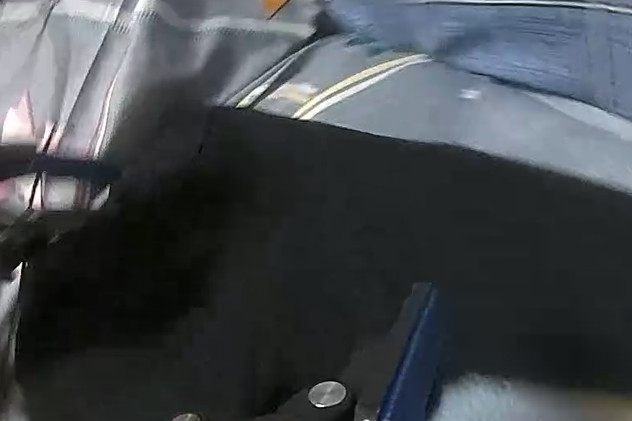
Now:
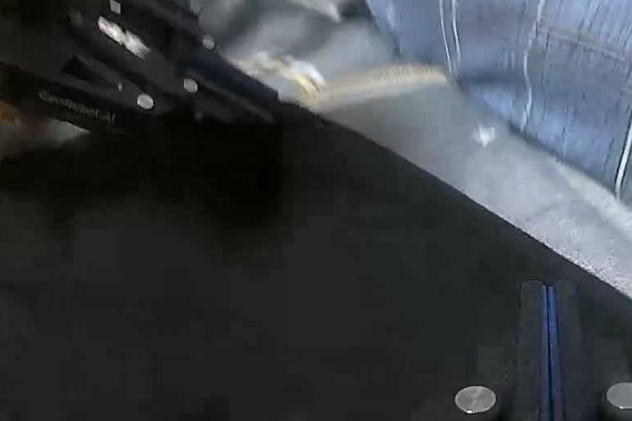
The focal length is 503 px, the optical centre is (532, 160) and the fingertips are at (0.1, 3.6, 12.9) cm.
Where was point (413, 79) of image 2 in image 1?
[394, 63]
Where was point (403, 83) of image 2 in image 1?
[386, 69]
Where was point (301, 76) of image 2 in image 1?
[290, 92]
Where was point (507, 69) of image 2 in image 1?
[476, 26]
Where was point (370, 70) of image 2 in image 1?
[353, 68]
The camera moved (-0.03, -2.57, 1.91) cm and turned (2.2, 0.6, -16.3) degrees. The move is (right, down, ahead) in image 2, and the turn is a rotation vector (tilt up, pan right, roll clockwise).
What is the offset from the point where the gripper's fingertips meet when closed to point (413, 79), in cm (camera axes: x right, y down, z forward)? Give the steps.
Same point in image 1: (394, 63)
Lens distortion: too large to triangulate
Depth ≈ 32.1 cm
Right of the camera ≈ -7.8 cm
Down from the camera ≈ -5.3 cm
Offset = (right, down, depth) − fingertips = (-7.8, -5.3, 32.1) − (0.1, 3.6, 12.9) = (-7.9, -8.9, 19.2) cm
If I closed now, would that point be between the fingertips? no
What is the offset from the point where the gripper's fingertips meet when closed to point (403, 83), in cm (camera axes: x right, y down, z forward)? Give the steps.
Same point in image 1: (386, 69)
Lens distortion: too large to triangulate
Depth ≈ 31.7 cm
Right of the camera ≈ -8.4 cm
Down from the camera ≈ -5.0 cm
Offset = (right, down, depth) − fingertips = (-8.4, -5.0, 31.7) − (0.1, 3.6, 12.9) = (-8.5, -8.6, 18.8) cm
If I closed now, would that point be between the fingertips? no
